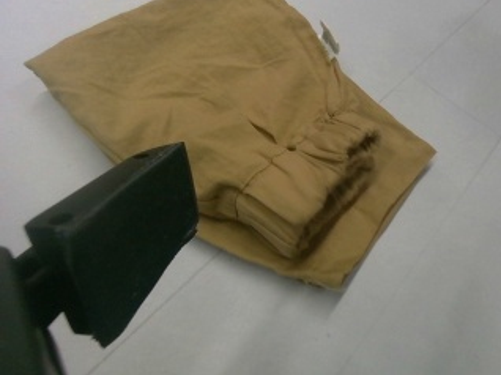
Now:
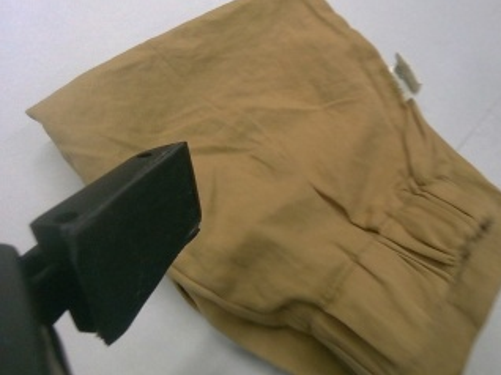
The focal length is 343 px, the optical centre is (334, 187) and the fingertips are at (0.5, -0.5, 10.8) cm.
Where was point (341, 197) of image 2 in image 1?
[269, 127]
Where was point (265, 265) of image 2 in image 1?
[203, 165]
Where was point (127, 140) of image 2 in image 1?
[103, 85]
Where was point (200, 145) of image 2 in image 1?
[162, 91]
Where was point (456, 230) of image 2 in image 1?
[345, 137]
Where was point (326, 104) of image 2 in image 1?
[266, 63]
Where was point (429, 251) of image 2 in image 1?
[326, 154]
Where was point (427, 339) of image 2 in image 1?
[315, 207]
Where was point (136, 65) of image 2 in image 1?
[111, 32]
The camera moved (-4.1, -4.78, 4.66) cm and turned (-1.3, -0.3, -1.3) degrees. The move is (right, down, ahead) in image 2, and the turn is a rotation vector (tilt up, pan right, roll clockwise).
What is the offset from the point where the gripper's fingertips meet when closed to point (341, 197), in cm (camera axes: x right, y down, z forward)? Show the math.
Same point in image 1: (269, 127)
Lens distortion: small
Corrected for the turn = (269, 127) rotated by (1.3, 0.3, 1.3) degrees = (272, 118)
Disparity in y = 118 − 197 = -79 px
Pixels from centre = 118 − 187 = -69 px
Depth = (focal length × move down − pixels from centre × move ahead) / disparity = (343 × (-4.78) − (-69) × 4.66) / (-79) = (-1639.54 − (-321.54)) / (-79) = -1318 / (-79) = 16.7 cm
Right of the camera = (x − centre x) × depth / focal length = (341 − 334) × 16.7 / 343 = 0.3 cm
Down from the camera = (y − centre y) × depth / focal length = (197 − 187) × 16.7 / 343 = 0.5 cm
Offset = (right, down, depth) − fingertips = (0.3, 0.5, 16.7) − (0.5, -0.5, 10.8) = (-0.2, 1.0, 5.9) cm
Between the fingers? no
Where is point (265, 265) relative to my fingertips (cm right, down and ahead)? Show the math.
Same point in image 1: (203, 165)
Lens distortion: small
Corrected for the turn = (203, 165) rotated by (1.3, 0.3, 1.3) degrees = (205, 154)
Disparity in y = 154 − 265 = -111 px
Pixels from centre = 154 − 187 = -33 px
Depth = (focal length × move down − pixels from centre × move ahead) / disparity = (343 × (-4.78) − (-33) × 4.66) / (-111) = (-1639.54 − (-153.78)) / (-111) = -1485.76 / (-111) = 13.4 cm
Right of the camera = (x − centre x) × depth / focal length = (265 − 334) × 13.4 / 343 = -2.7 cm
Down from the camera = (y − centre y) × depth / focal length = (265 − 187) × 13.4 / 343 = 3.0 cm
Offset = (right, down, depth) − fingertips = (-2.7, 3.0, 13.4) − (0.5, -0.5, 10.8) = (-3.2, 3.5, 2.6) cm
Between the fingers? no
